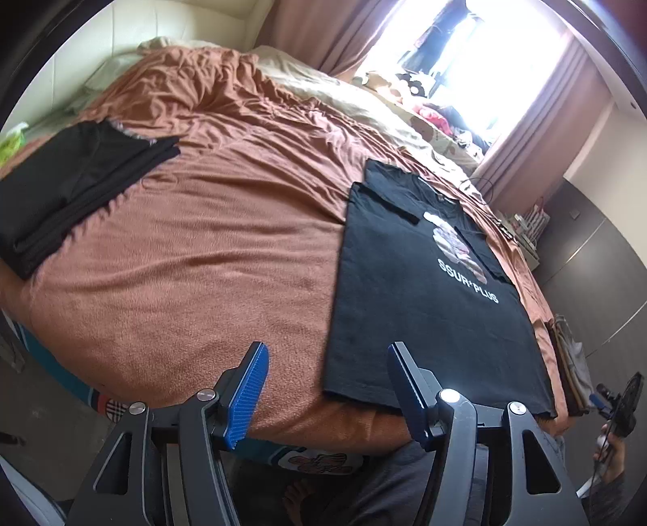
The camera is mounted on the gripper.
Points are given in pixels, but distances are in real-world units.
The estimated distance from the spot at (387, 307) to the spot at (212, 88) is 71.6 centimeters.
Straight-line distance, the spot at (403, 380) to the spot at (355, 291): 19.1 centimeters.
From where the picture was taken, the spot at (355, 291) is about 27.7 centimeters away.
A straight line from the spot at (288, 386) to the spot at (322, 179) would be 39.3 centimeters long.
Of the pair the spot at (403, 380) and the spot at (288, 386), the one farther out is the spot at (288, 386).
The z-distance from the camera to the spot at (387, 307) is 28.0 centimeters.
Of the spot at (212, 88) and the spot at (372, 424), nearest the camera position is the spot at (372, 424).
